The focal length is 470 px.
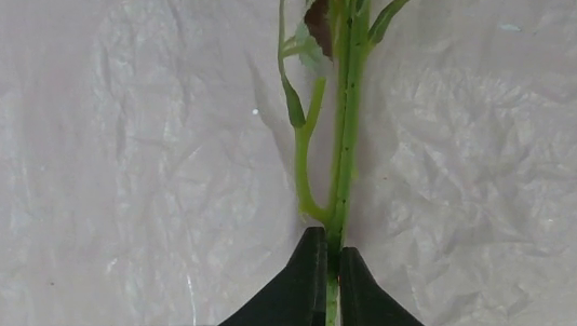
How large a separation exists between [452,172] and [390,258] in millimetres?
36

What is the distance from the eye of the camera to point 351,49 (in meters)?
0.13

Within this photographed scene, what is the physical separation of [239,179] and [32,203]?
7.4 centimetres

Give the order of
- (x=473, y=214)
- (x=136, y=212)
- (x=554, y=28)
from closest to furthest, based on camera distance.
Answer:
(x=554, y=28) → (x=473, y=214) → (x=136, y=212)

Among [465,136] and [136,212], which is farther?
[136,212]

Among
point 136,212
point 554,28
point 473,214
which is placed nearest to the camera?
point 554,28

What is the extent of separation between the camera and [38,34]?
0.15 meters

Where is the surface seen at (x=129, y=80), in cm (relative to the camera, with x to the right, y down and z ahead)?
(-4.7, -2.5, 14.8)

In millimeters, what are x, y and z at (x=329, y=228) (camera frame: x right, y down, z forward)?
(13, 21, 150)

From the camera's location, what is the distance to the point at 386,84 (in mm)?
135

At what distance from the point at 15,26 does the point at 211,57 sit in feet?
0.19

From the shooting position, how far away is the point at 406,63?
0.13 meters

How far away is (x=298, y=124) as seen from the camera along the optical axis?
143 millimetres

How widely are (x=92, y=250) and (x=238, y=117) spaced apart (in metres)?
0.07

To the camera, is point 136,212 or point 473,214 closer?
point 473,214

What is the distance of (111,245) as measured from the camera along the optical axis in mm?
169

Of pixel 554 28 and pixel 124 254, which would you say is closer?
pixel 554 28

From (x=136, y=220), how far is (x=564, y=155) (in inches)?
5.51

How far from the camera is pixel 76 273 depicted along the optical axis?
0.18 m

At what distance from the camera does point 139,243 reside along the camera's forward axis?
0.548ft

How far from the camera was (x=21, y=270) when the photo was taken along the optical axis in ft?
0.59

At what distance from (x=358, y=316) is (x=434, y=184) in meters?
0.07

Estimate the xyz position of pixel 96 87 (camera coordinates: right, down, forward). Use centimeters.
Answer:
(-5.8, -2.3, 15.1)
